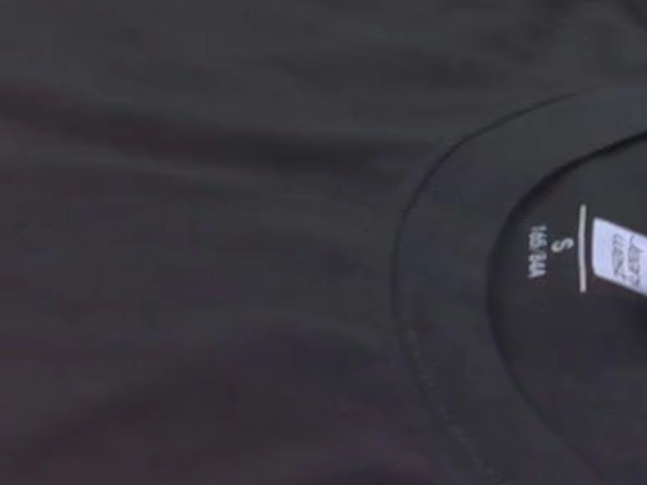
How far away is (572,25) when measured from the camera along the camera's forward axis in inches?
17.54

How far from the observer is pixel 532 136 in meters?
0.399

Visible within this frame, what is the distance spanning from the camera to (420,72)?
16.31 inches

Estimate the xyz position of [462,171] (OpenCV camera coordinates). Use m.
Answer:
(0.035, -0.018, 0.384)

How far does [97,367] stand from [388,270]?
0.072m

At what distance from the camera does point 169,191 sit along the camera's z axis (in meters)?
0.361

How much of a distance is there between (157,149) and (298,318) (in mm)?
63

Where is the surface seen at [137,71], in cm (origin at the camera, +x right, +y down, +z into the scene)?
(-4.6, -4.3, 39.3)

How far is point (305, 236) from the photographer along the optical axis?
358mm

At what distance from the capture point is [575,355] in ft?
1.114

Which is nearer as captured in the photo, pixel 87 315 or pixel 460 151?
pixel 87 315

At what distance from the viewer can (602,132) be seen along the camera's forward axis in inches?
15.95

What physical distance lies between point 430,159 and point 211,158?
55mm

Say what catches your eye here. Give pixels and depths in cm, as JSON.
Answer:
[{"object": "white neck label", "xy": [627, 258], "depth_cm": 36.7}]

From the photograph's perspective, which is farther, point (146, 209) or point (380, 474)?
point (146, 209)

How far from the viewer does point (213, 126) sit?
0.381 meters

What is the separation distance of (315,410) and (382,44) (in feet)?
0.458

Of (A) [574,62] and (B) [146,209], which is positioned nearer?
(B) [146,209]
